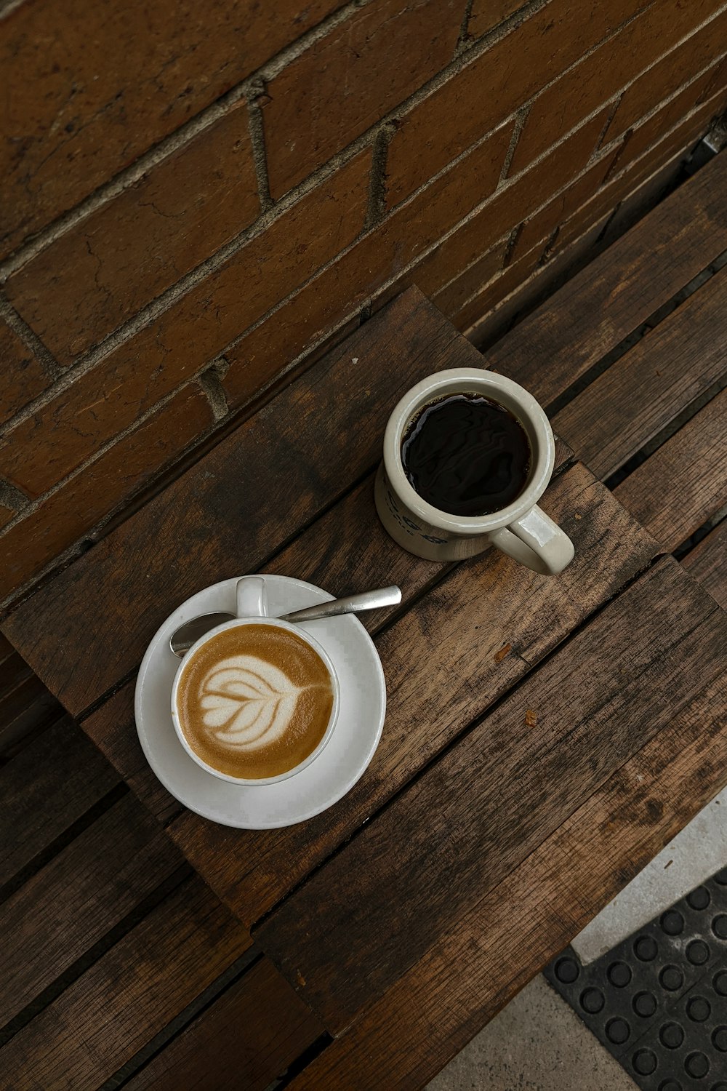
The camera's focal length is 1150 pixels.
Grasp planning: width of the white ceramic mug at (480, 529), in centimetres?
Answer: 10.5 centimetres
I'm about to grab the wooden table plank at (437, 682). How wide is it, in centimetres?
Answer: 7.2 centimetres
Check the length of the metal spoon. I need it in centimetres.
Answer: 13.3 centimetres
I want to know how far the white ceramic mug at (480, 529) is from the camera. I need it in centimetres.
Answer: 62.3 centimetres
